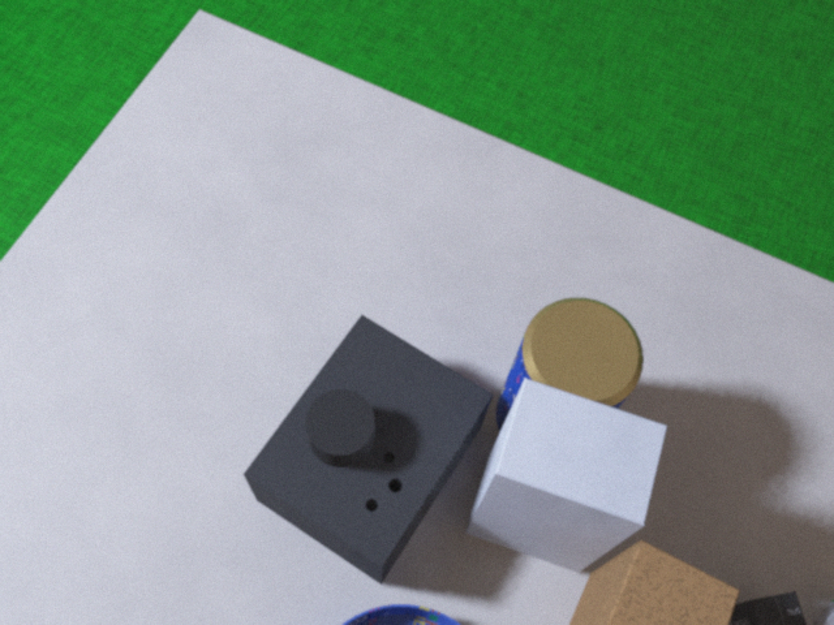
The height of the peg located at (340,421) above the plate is 2.5 cm.
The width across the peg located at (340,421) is 3.8 cm.
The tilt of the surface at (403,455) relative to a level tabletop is 0°.
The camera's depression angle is 65°.
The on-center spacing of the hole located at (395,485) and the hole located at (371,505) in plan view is 1.7 cm.
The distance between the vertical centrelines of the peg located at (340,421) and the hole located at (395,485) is 4.2 cm.
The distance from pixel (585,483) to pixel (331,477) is 15.0 cm.
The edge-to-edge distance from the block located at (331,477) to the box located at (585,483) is 1.4 cm.
